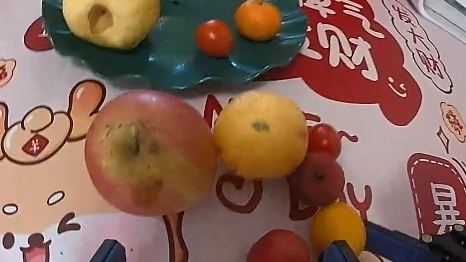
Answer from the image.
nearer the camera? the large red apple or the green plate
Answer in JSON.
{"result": "large red apple"}

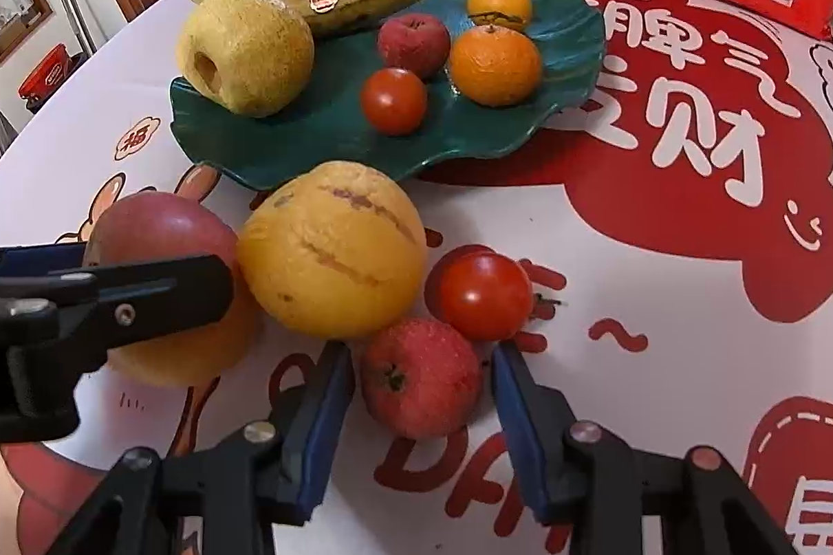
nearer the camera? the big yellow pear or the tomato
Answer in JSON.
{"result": "tomato"}

